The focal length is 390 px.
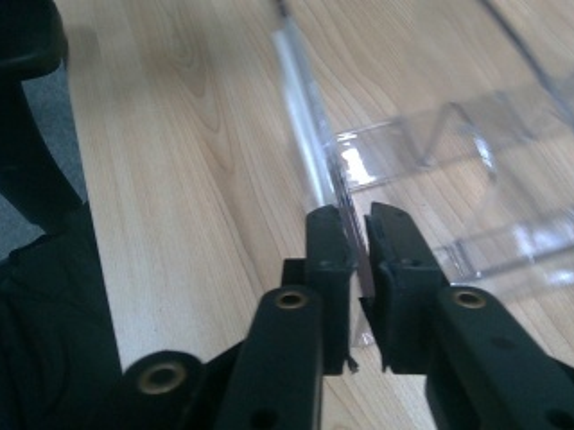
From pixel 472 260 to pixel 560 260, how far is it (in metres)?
0.05

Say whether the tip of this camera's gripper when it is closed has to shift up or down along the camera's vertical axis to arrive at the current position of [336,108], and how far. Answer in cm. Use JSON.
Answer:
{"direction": "up", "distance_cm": 8.6}

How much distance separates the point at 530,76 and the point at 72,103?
360mm

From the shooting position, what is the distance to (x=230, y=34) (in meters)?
0.34

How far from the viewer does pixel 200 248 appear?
10.00 inches

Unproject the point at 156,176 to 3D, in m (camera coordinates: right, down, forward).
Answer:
(-0.091, -0.027, 0.283)

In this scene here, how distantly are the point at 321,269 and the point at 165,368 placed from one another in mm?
33

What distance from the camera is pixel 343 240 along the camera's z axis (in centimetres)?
8.8

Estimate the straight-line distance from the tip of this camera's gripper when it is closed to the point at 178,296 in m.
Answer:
0.16

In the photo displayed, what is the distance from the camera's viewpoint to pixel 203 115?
0.993 ft

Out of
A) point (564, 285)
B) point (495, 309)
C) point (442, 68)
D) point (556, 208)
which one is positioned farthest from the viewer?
point (442, 68)

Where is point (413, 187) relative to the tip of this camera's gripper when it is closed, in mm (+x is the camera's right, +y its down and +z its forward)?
(65, -25, 141)

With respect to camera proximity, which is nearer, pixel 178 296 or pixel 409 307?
pixel 409 307

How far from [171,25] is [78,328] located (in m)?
0.27

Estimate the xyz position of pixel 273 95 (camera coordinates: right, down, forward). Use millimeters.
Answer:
(-10, -92, 303)

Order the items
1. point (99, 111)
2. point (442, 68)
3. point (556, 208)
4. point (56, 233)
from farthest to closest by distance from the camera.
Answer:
point (56, 233), point (99, 111), point (442, 68), point (556, 208)

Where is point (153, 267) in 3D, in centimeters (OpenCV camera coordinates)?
(-8.3, 3.3, 25.2)

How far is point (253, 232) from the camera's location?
254 mm

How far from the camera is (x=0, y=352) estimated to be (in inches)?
11.84

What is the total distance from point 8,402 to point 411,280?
32.1cm

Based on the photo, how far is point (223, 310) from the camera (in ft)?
0.77

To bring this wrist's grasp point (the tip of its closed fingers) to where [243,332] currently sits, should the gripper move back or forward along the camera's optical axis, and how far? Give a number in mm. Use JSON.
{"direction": "forward", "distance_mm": 115}

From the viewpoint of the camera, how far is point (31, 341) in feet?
1.04

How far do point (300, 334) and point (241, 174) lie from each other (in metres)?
0.22

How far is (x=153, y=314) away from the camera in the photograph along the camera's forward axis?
0.784 ft

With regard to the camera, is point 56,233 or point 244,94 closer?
point 244,94

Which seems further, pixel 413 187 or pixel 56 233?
pixel 56 233
